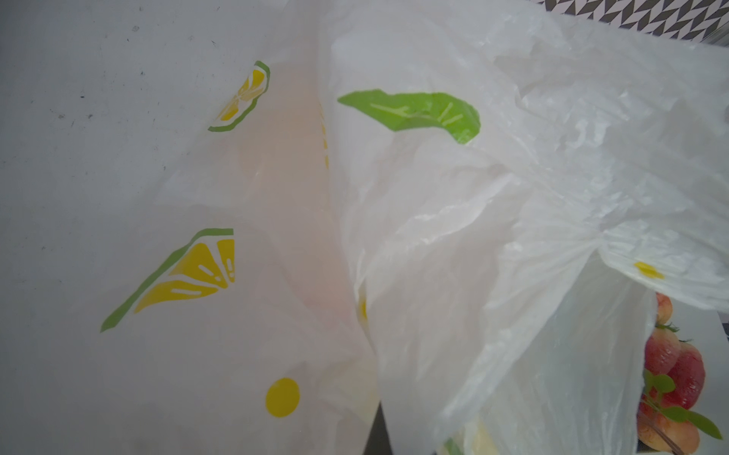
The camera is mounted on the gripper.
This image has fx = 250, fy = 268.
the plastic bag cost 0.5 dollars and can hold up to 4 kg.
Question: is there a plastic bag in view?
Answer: yes, there's a thin whitish plastic bag.

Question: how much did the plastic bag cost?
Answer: 0.5 dollars

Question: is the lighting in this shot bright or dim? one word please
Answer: dim

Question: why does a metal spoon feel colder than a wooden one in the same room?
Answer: metal conducts heat away from your hand faster than wood does.

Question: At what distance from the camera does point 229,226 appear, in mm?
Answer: Approximately 207 mm

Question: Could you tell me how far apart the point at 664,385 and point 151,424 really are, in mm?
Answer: Approximately 442 mm

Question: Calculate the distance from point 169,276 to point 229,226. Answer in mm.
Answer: Approximately 51 mm

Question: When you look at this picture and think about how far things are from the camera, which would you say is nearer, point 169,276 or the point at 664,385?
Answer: Point 169,276

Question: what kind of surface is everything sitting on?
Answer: a plain pale grey or white surface

